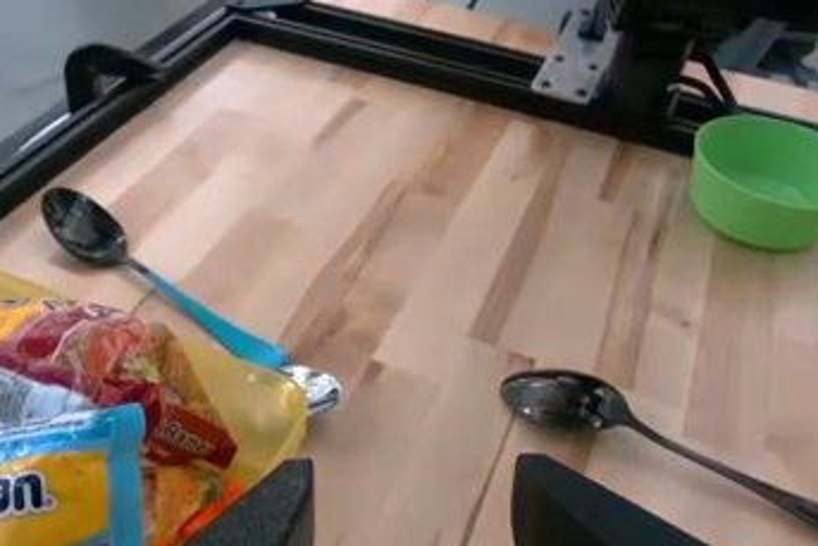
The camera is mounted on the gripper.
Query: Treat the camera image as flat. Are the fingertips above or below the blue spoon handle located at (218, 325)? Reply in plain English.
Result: The fingertips appear below the blue spoon handle located at (218, 325) in the camera image.
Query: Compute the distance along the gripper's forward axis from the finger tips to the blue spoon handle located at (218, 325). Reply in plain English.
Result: Looking down the gripper's axis, the fingertips are behind the blue spoon handle located at (218, 325) by 33.8 centimeters.
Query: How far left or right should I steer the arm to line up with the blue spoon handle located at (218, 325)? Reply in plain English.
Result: The lateral shift required before the jaws line up with the blue spoon handle located at (218, 325) is 8.5 centimeters to the left.
